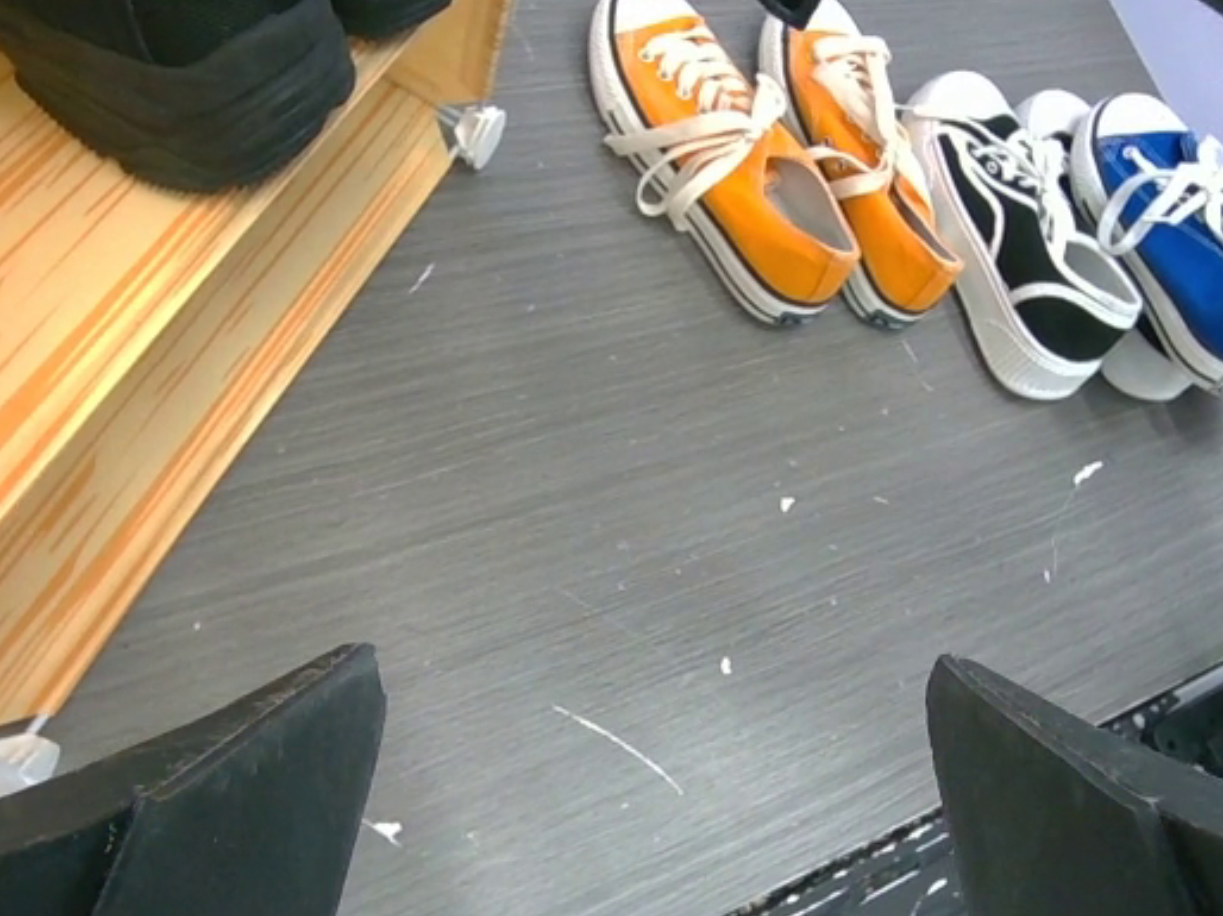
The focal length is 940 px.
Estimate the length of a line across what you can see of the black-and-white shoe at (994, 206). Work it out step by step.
Actual size ≈ 23.6 cm
Endpoints: (928, 86), (1089, 378)
Apparent size = √((1089 - 928)² + (378 - 86)²) = 333 px
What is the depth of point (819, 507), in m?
0.553
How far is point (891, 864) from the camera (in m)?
0.500
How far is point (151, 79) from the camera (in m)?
0.282
